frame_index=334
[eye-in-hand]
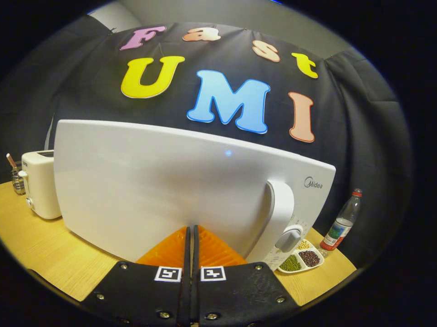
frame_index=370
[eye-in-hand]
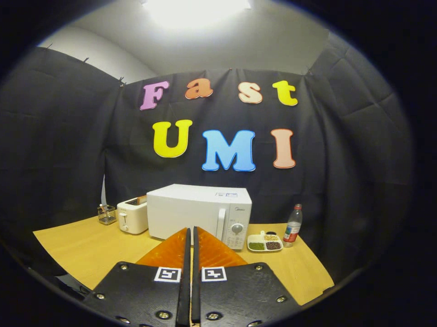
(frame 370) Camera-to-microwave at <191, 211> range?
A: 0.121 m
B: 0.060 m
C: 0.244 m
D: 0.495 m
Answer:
D
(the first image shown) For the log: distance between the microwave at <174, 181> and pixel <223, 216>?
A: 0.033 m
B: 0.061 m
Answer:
B
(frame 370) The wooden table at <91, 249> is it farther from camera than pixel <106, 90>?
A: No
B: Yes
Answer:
A
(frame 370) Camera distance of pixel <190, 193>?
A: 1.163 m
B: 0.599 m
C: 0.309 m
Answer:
B
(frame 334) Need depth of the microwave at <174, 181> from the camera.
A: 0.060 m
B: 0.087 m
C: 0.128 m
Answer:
C
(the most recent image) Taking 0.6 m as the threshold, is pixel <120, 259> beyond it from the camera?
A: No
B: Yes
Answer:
A
